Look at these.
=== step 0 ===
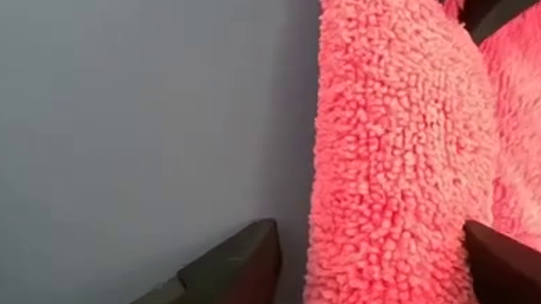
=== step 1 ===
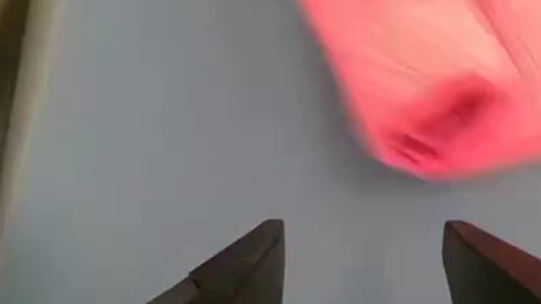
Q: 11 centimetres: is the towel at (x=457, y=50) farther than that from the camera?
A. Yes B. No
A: A.
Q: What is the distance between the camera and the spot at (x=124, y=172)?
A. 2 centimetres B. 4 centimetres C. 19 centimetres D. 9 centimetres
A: C.
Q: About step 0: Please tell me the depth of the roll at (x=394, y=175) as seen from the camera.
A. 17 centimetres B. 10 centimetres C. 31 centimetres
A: B.
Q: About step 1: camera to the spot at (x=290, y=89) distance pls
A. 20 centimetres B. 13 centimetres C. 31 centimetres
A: A.
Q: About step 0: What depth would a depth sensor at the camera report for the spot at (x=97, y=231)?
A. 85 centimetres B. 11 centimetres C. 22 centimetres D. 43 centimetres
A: B.
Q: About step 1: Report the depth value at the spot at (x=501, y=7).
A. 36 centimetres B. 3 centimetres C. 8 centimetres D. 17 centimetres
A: D.
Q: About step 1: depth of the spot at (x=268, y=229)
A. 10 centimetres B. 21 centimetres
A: A.
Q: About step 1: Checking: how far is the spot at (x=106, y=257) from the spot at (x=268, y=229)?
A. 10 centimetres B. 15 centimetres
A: A.
